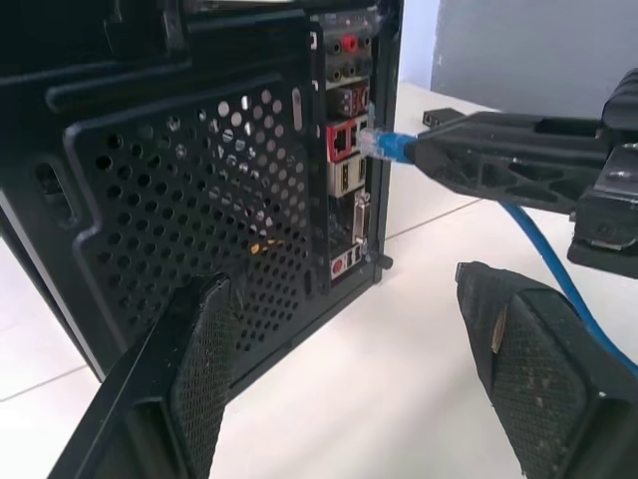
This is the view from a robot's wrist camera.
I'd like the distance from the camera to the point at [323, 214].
About 22.0 centimeters.
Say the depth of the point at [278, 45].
About 15.5 centimeters.
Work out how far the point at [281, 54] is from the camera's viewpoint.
About 15.7 centimeters.
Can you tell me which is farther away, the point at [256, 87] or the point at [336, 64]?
The point at [336, 64].
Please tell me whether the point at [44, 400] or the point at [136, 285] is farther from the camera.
The point at [44, 400].
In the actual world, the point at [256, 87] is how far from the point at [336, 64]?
About 4.8 centimeters.
